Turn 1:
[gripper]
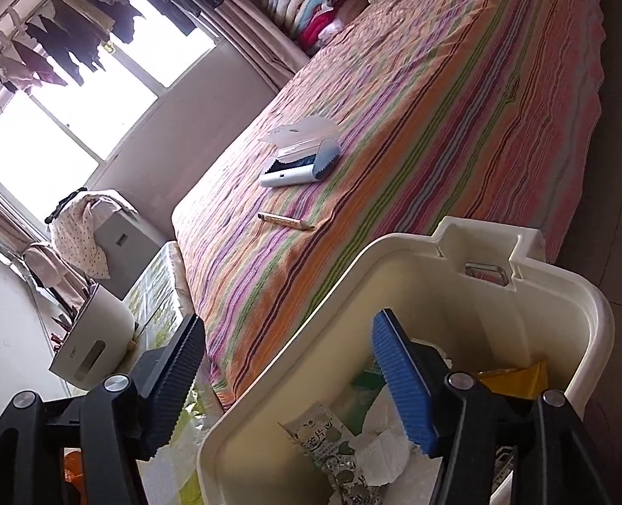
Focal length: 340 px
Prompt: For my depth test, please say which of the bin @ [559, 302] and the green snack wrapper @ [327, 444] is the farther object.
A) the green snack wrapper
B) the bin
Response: A)

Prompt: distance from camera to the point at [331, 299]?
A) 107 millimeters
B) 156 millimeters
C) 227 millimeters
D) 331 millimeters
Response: C)

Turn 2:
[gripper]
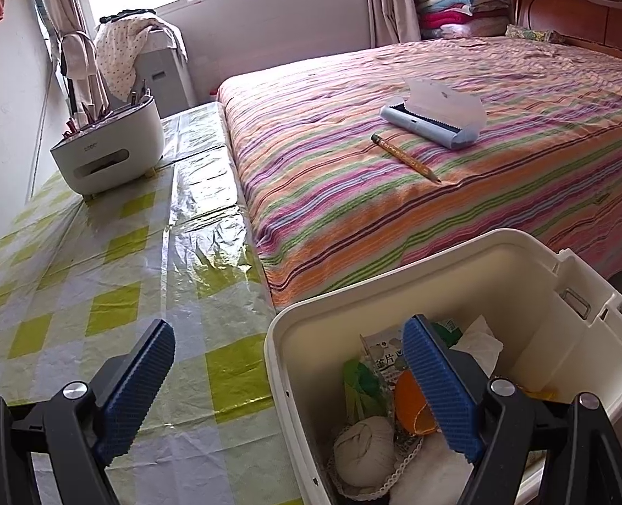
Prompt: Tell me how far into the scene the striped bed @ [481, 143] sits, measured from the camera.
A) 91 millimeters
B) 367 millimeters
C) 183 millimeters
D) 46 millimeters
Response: B)

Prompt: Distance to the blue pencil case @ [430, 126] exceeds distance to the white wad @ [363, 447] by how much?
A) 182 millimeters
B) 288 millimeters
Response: A)

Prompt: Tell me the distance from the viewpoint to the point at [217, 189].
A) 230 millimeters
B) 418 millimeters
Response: B)

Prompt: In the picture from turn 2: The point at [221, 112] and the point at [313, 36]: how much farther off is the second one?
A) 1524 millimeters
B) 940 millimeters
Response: A)

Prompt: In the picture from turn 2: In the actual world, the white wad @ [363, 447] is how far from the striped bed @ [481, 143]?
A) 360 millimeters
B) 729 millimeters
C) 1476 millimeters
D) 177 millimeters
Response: A)

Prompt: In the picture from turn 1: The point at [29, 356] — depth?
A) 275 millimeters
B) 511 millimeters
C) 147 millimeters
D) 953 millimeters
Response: D)

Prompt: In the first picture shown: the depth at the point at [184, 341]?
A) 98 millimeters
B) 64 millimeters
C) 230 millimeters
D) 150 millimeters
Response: A)

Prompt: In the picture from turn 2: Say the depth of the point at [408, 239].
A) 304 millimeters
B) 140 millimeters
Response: A)

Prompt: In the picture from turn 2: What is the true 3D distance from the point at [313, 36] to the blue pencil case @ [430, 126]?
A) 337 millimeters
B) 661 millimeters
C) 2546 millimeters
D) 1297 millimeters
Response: C)

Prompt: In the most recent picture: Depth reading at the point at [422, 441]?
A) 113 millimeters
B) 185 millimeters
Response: B)

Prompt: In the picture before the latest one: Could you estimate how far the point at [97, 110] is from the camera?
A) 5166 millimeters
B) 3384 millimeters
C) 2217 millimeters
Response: C)

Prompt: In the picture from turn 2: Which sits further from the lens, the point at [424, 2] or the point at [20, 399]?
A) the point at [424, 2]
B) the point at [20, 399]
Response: A)

